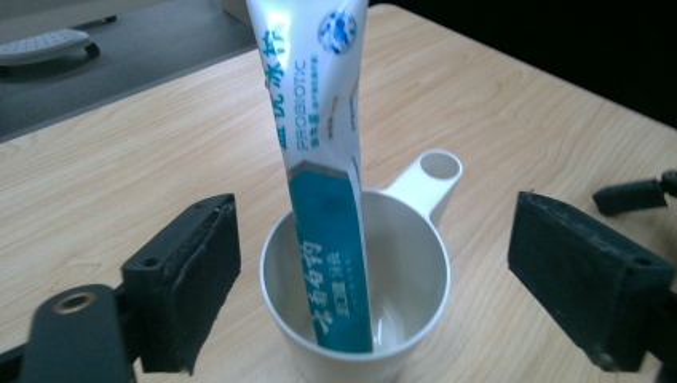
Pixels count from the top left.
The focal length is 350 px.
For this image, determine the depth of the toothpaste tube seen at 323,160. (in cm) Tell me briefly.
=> Maybe 12 cm.
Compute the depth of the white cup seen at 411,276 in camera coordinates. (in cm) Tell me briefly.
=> The white cup seen at 411,276 sits about 18 cm away.
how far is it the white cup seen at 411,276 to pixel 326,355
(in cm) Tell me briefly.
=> Somewhere around 7 cm.
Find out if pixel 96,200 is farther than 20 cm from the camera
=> yes
